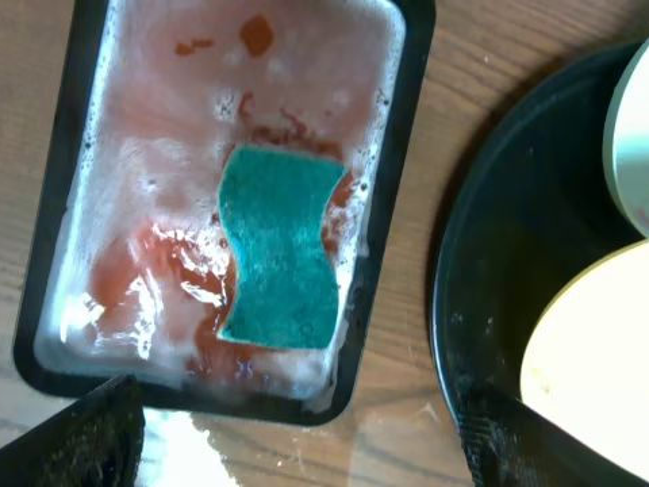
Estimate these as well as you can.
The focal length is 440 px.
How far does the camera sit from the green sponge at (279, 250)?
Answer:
271 mm.
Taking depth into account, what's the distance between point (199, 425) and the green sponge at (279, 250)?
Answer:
125 mm.
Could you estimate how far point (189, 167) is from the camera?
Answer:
256 mm.
